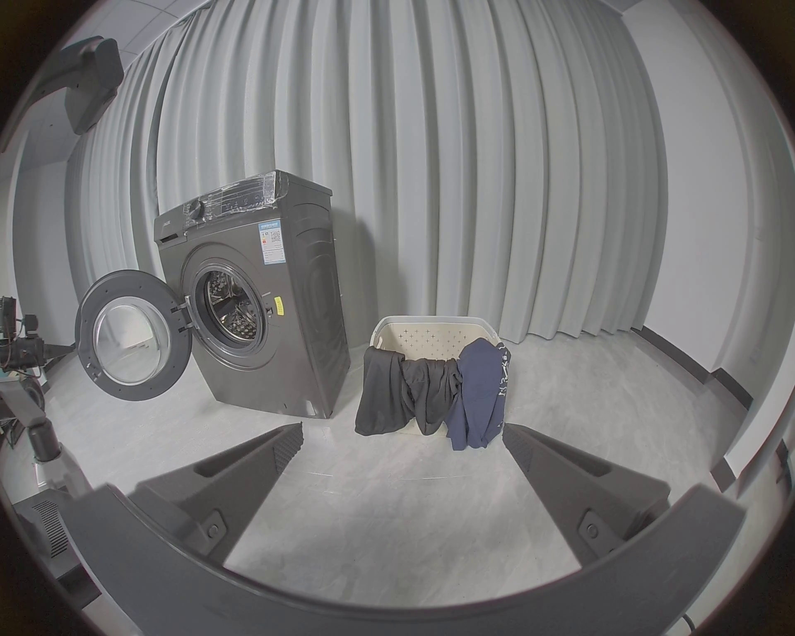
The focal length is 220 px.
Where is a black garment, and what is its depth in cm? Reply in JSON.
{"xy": [401, 389], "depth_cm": 55.8}
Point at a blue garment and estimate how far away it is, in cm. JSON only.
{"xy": [476, 416], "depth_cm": 54.8}
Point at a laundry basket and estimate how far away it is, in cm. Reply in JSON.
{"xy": [415, 336], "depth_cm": 80.3}
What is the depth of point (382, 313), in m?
1.11
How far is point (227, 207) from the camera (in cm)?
44.2
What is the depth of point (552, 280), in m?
1.07
